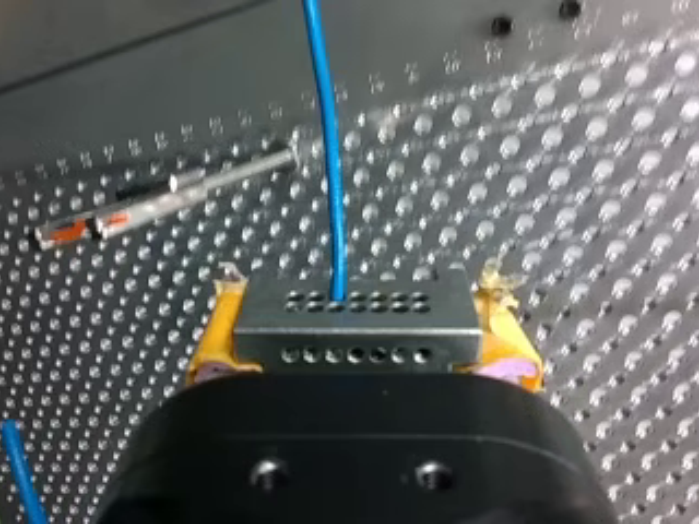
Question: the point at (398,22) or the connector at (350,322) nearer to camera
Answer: connector at (350,322)

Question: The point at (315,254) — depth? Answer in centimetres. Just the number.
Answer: 38.1

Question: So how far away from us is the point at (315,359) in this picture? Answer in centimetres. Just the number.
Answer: 11.2

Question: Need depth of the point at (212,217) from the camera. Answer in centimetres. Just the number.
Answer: 39.8

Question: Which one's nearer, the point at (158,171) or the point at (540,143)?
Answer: point at (540,143)

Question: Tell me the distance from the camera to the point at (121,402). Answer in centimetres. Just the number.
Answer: 47.8

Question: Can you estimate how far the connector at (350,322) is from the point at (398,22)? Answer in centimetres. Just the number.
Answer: 24.8

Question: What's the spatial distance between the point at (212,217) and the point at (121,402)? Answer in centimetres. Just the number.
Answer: 17.4

